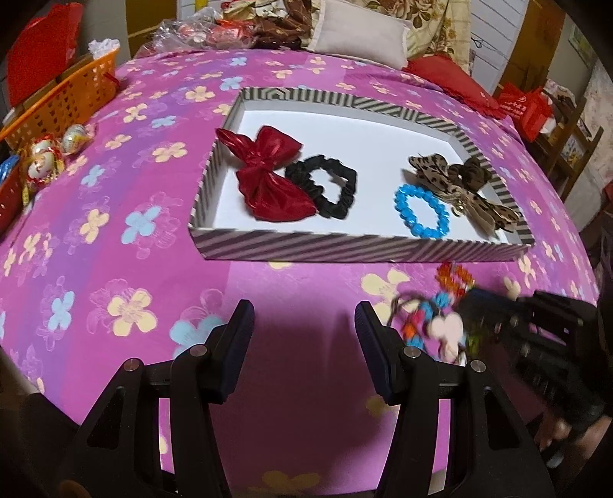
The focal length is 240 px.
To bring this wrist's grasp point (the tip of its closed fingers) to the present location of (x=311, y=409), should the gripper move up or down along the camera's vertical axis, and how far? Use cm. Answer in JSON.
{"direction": "down", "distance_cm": 5.8}

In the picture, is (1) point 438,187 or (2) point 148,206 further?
(1) point 438,187

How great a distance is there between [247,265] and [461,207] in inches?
8.60

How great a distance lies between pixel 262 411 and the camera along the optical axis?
11.2cm

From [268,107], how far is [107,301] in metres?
0.282

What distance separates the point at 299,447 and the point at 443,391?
0.091 metres

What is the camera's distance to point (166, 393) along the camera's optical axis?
0.063 metres

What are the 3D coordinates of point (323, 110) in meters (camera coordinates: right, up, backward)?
(0.027, 0.187, -0.274)

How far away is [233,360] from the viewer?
0.266 feet

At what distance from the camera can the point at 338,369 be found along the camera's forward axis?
130 mm

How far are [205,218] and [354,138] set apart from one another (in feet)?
0.659

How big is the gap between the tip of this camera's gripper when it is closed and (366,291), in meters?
0.053

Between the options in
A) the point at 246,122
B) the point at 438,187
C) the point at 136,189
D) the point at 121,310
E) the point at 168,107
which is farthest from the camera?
the point at 168,107

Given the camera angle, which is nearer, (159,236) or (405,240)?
(405,240)

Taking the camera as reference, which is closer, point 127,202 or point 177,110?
point 127,202

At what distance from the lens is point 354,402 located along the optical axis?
4.70 inches

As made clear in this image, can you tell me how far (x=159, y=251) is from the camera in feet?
0.508

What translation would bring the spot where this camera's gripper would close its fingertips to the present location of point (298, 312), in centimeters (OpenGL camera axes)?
(-0.3, -0.4, -1.6)

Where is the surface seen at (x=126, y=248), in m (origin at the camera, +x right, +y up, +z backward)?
(-0.143, 0.002, -0.152)

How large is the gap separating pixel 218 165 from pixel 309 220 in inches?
3.46

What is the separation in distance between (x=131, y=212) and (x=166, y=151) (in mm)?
90

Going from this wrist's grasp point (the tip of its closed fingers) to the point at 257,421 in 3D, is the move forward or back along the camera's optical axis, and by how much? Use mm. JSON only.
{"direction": "back", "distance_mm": 23}

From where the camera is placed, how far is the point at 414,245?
0.485 feet

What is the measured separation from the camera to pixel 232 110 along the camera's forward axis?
209 mm

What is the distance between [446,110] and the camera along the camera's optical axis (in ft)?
1.407

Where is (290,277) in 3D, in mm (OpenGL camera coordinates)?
(-9, -18, -159)

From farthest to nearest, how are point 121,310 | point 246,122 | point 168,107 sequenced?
point 168,107, point 246,122, point 121,310
